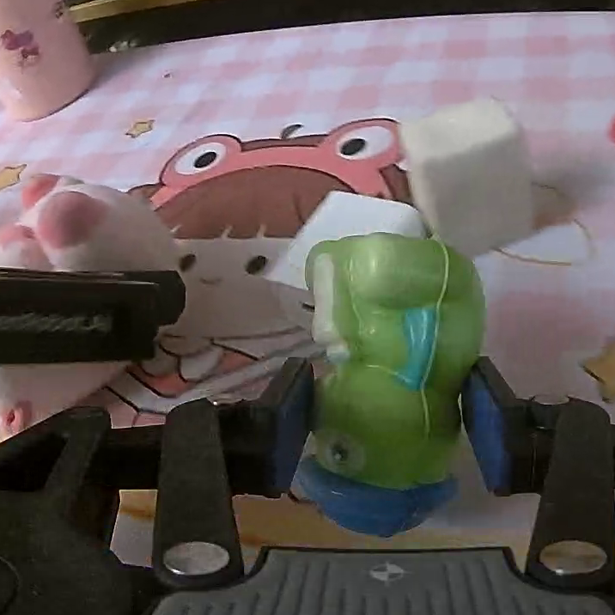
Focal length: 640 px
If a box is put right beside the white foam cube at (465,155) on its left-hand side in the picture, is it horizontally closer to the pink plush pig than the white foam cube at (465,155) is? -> yes
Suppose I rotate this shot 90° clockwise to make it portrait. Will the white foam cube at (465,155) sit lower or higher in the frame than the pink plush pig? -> lower
